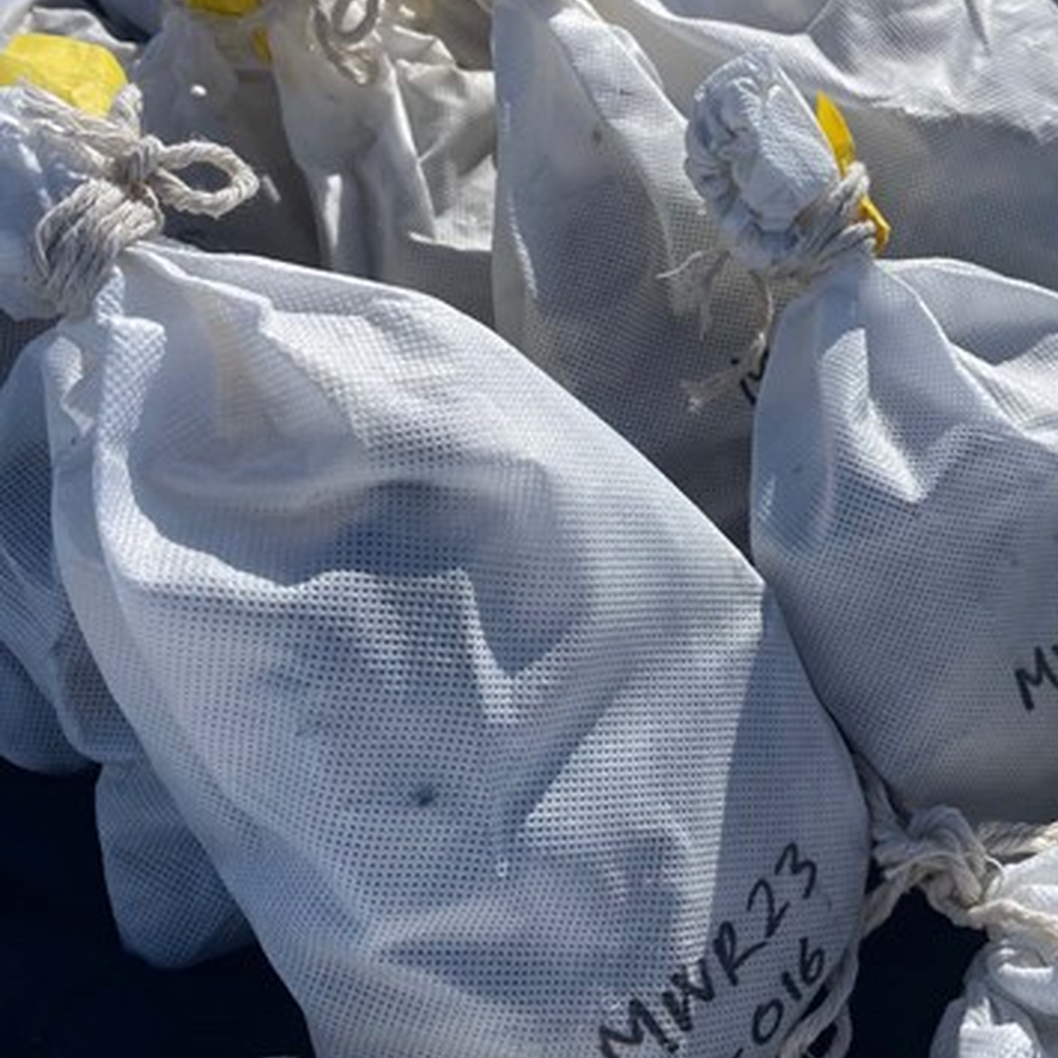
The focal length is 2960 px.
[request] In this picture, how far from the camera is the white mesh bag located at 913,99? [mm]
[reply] The camera is 1156 mm from the white mesh bag located at 913,99.
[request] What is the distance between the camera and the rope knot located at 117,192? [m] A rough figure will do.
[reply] 1.01 m from the camera.
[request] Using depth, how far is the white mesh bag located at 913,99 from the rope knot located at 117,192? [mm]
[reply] Close to 320 mm.
